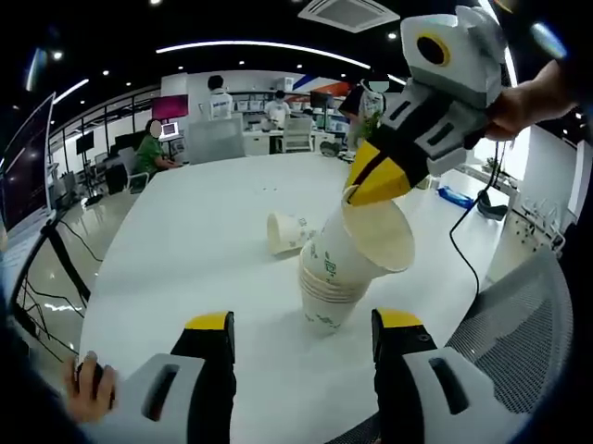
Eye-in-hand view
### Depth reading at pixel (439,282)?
roughly 11.1 in

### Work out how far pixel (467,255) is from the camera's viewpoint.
roughly 13.5 in

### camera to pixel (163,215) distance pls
roughly 18.2 in

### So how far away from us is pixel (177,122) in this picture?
roughly 84.4 in

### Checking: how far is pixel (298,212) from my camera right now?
roughly 19.5 in

